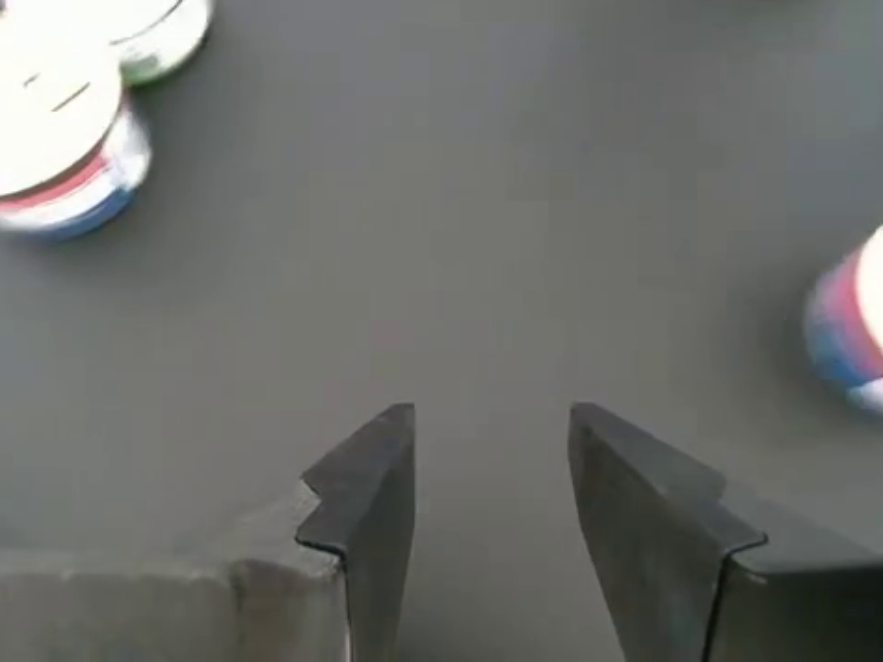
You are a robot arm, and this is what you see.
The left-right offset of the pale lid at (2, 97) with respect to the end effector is 18.7cm left.
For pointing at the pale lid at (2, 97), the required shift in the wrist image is up.
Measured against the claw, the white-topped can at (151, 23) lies left.
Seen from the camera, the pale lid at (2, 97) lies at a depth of 24.3cm.
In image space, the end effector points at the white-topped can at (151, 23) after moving up.
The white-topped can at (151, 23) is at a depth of 27.2cm.
